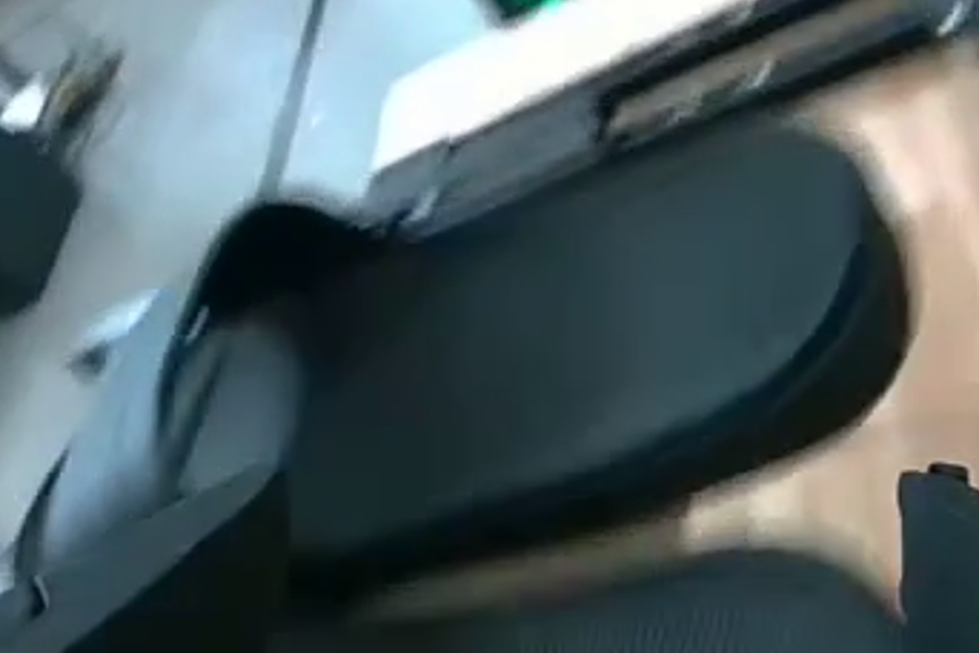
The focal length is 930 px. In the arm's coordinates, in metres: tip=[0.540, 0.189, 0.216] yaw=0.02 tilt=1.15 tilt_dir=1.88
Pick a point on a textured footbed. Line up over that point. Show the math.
Textured footbed: at (559, 356)
Where the gripper would land: (755, 644)
Offset right in the image ~ -0.030 m
Offset up in the image ~ 0.069 m
Image right, in the arm's axes = (cos(yaw), sin(yaw)) = (cos(0.02), sin(0.02)) = (1.000, 0.020)
Image up, in the arm's axes = (-sin(yaw), cos(yaw)) = (-0.020, 1.000)
Move = offset right * image right + offset up * image up = -0.030 * (1.000, 0.020) + 0.069 * (-0.020, 1.000) = (-0.031, 0.068) m
Goal = tip + move = (0.540, 0.189) + (-0.031, 0.068) = (0.509, 0.257) m
Length of the move = sqrt((-0.031)**2 + 0.068**2) = 0.075 m
Already lined up (within 0.02 m)? 0.075 >= 0.02, so no
